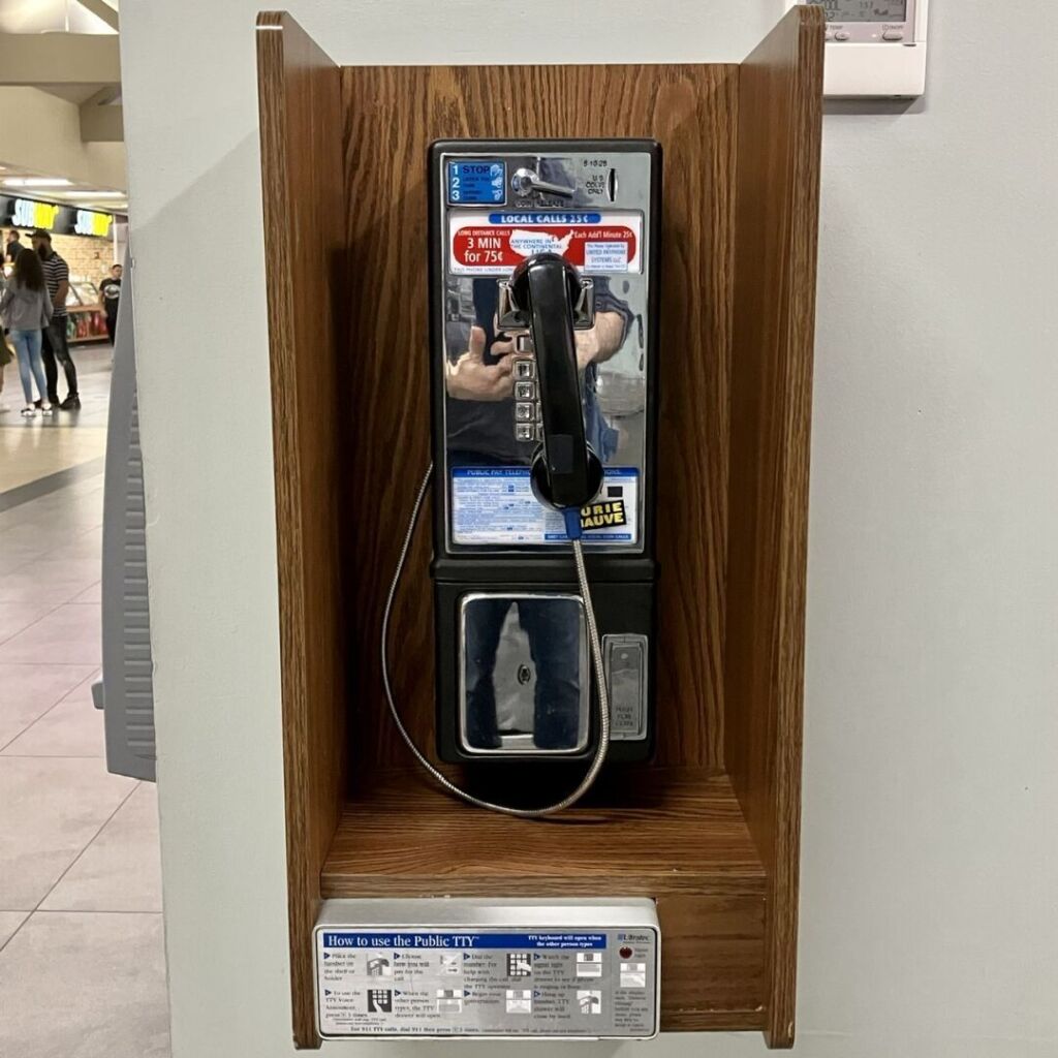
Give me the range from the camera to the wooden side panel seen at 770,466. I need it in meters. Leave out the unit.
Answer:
1.54
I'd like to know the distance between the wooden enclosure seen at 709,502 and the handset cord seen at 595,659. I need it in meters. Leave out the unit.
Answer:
0.23
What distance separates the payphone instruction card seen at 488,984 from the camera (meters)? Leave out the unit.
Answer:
1.55
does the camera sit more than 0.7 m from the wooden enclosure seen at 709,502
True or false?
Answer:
True
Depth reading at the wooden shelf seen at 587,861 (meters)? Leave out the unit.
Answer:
1.59
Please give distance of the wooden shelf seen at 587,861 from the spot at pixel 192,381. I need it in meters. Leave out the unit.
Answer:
0.56
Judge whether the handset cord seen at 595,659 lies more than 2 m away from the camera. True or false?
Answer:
False
